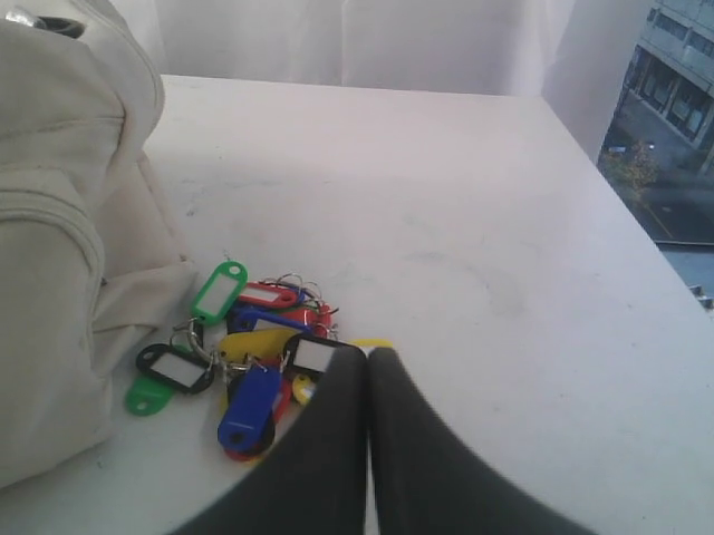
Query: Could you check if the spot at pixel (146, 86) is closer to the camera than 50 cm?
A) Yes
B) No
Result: A)
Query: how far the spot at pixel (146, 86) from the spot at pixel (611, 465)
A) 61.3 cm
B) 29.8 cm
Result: B)
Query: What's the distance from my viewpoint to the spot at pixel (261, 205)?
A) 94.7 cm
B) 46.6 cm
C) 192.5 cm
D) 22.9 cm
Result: B)
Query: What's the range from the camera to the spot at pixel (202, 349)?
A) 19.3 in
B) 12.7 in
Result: B)
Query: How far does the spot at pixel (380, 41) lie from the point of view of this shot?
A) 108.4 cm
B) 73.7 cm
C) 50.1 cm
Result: B)
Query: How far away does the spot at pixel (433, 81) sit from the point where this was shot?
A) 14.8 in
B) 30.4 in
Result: B)
